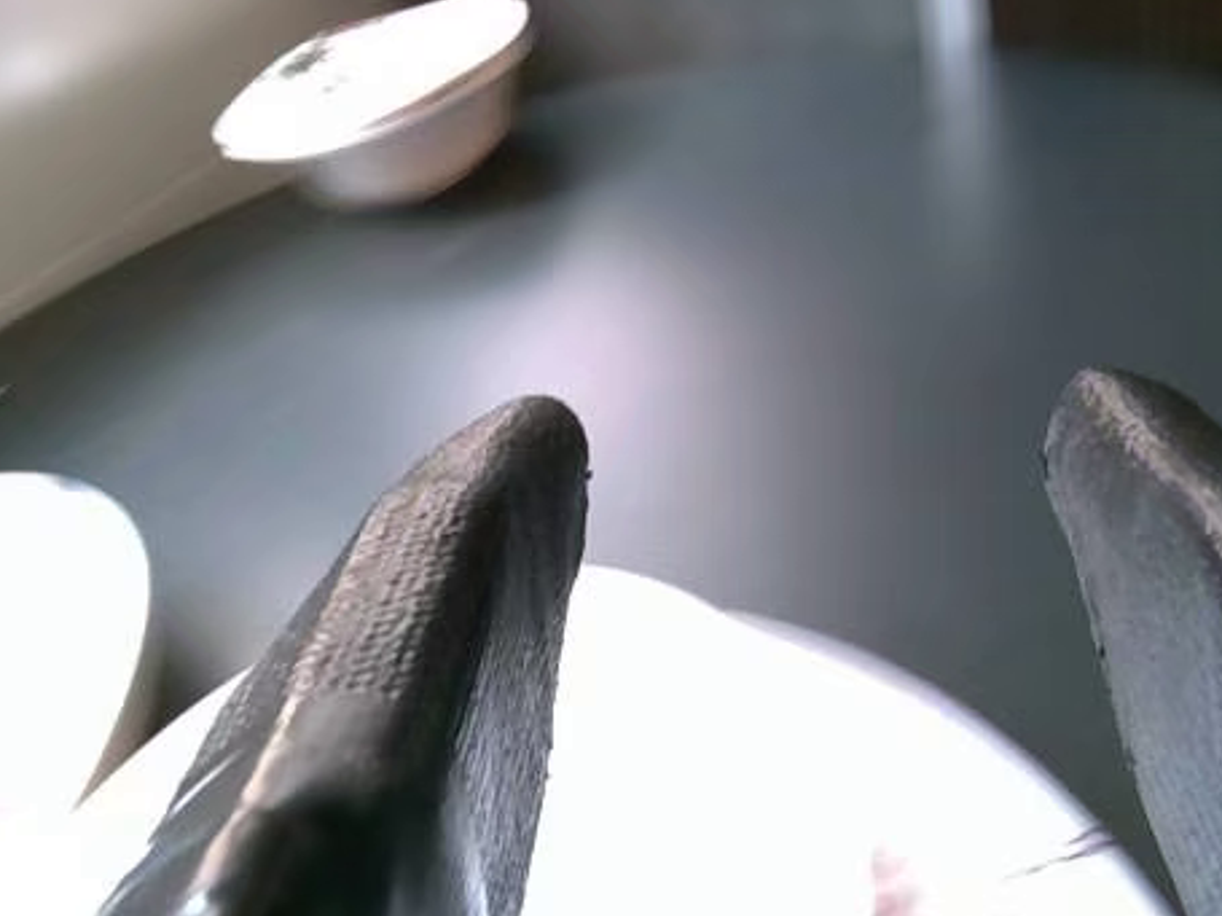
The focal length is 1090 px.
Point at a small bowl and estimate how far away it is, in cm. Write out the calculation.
Pixel: (382, 108)
Edges: (227, 155), (514, 76)
Span in pixels = √((514 − 227)² + (155 − 76)²) = 298 px
Real span ≈ 12.9 cm
Distance from the camera = focal length × real span ÷ span in pixels = 1090 × 12.9 ÷ 298 = 47.2 cm
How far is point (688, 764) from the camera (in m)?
0.184
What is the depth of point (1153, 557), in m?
0.080
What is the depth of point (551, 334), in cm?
38.2
